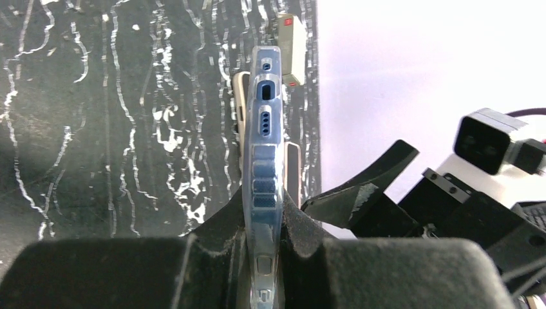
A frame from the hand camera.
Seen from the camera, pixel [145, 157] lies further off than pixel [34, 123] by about 7.2 centimeters.
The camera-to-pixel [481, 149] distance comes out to 22.3 centimeters.
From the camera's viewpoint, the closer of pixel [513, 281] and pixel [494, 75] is pixel [513, 281].
